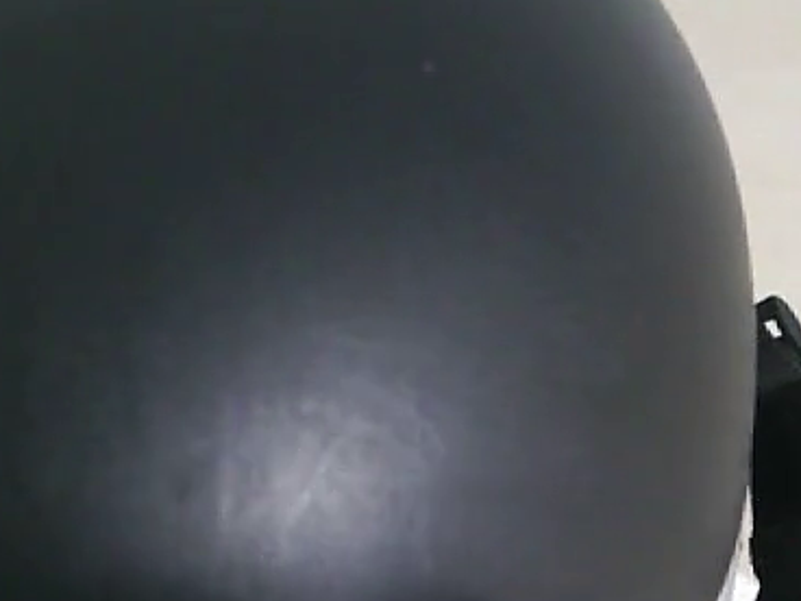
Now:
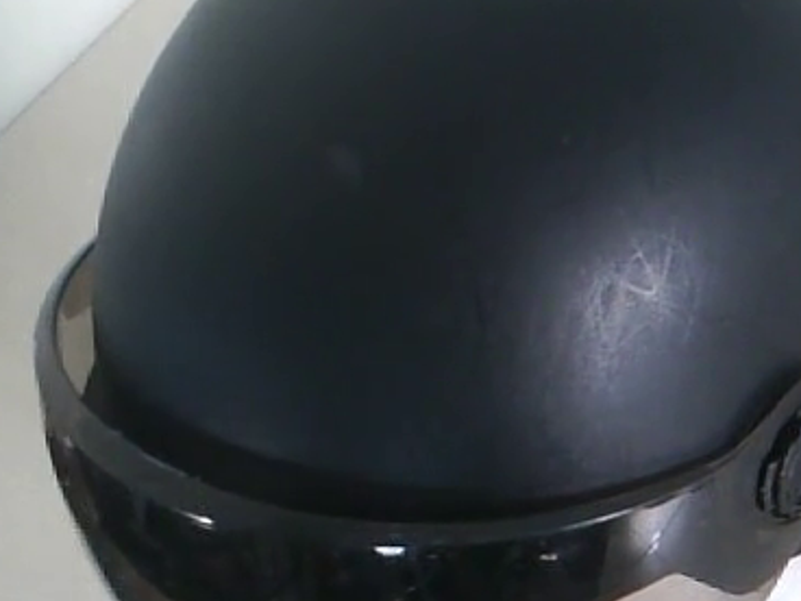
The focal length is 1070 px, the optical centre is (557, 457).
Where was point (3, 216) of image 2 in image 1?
out of view
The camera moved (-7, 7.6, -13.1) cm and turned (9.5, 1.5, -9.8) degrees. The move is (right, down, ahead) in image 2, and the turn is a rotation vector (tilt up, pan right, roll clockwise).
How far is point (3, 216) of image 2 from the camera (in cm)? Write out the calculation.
Same point in image 1: out of view, so can't triangulate
Depth ≈ 81.7 cm
